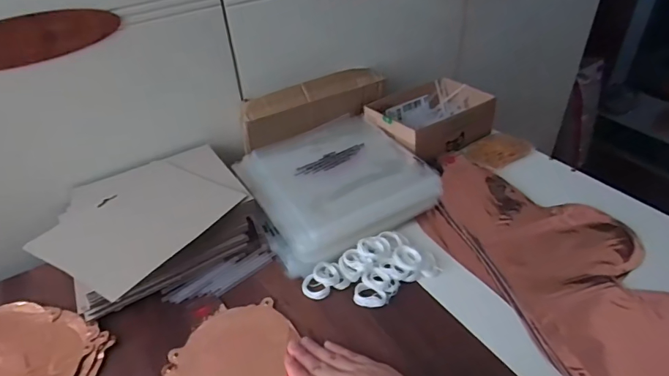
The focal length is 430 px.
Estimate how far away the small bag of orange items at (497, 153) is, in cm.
68.7
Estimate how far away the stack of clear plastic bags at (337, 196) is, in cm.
62.0
